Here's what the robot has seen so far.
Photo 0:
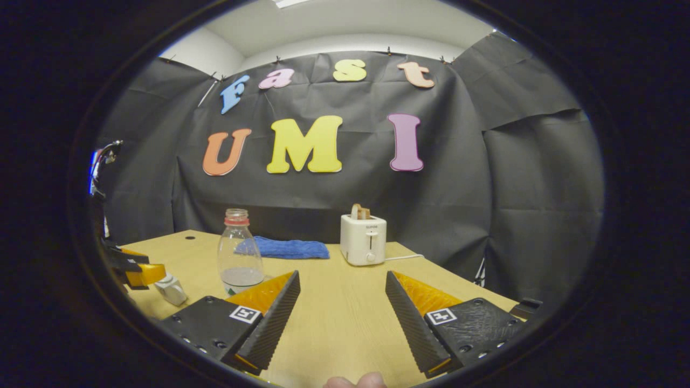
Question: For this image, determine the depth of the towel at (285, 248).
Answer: 65.6 cm

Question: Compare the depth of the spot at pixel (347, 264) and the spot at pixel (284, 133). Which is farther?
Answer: The spot at pixel (284, 133)

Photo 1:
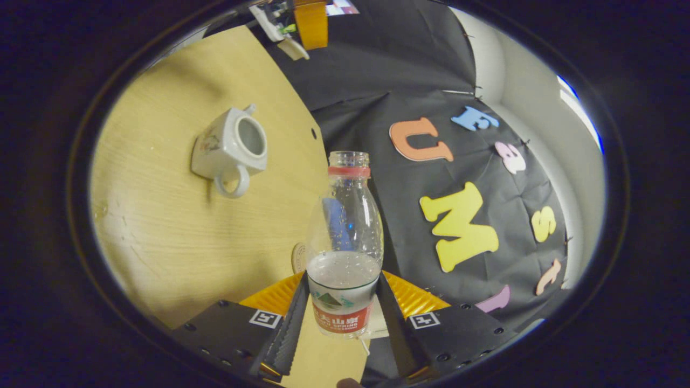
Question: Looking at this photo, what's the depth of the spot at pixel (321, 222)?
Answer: 11.5 cm

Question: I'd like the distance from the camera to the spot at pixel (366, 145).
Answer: 73.1 cm

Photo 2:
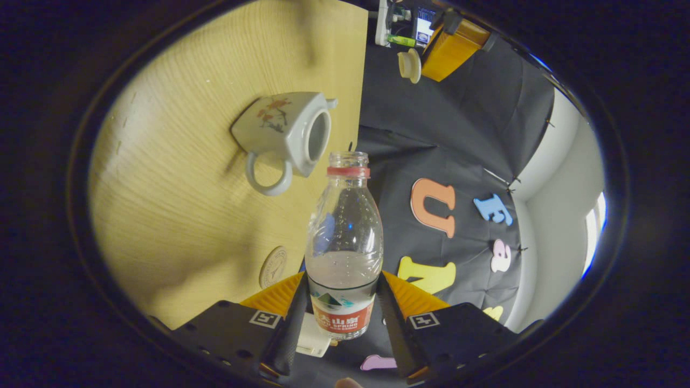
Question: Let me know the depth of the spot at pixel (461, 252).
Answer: 63.6 cm

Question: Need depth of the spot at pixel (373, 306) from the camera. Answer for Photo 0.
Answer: 30.9 cm

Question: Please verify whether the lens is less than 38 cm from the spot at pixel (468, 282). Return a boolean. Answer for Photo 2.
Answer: False

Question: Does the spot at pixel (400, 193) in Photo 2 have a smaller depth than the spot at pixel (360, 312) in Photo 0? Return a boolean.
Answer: False

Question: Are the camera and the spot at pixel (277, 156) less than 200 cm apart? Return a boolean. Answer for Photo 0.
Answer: True

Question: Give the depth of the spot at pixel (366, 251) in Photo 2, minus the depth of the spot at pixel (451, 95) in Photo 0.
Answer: -53.0 cm

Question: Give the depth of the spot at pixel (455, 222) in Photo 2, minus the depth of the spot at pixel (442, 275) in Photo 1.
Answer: 11.1 cm

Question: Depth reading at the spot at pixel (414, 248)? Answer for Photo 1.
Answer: 64.4 cm

